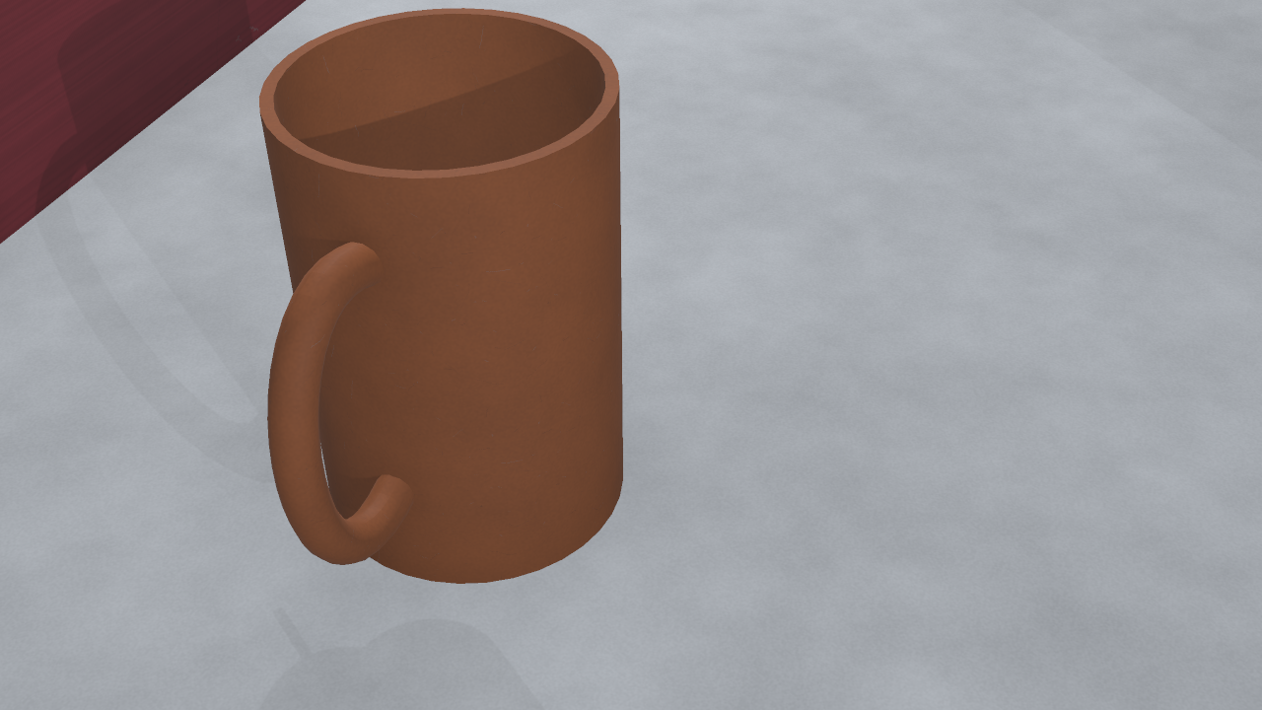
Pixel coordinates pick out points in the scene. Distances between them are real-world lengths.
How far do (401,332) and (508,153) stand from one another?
0.241 feet

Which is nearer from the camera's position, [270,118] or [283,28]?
[270,118]

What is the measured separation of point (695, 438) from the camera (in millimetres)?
391

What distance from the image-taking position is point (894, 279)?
17.69 inches

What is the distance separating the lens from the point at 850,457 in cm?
38.5

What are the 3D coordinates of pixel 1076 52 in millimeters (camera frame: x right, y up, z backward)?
(177, 120, -571)

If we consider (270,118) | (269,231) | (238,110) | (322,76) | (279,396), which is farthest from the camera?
(238,110)

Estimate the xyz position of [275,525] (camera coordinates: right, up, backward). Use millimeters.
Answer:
(-90, -43, -366)

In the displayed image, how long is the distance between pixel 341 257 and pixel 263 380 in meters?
0.14

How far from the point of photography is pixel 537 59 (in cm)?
33.8

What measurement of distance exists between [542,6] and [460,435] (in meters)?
0.33

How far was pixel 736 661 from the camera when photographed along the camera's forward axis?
0.33m

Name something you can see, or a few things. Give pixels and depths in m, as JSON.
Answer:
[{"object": "mug", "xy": [448, 292], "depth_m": 0.296}]

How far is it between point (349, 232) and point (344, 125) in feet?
0.19

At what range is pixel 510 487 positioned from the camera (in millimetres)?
333

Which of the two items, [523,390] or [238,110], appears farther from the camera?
[238,110]

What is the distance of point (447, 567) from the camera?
346 millimetres

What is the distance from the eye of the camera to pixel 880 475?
37.9cm
